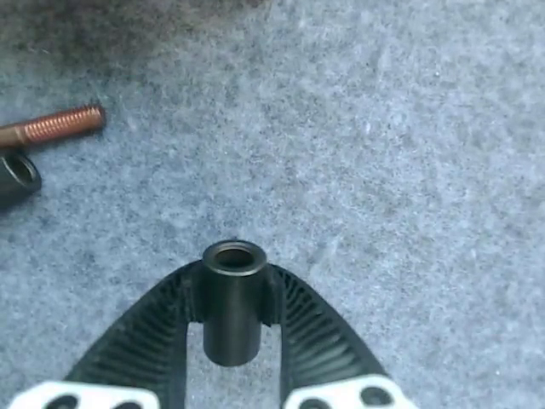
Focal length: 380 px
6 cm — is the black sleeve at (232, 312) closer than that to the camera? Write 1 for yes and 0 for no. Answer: 0
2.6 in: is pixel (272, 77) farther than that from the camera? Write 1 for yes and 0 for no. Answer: 1
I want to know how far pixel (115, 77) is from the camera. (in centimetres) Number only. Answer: 15.6
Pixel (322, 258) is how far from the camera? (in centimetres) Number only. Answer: 14.9
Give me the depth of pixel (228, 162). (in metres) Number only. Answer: 0.152
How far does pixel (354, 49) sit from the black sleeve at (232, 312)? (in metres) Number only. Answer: 0.105
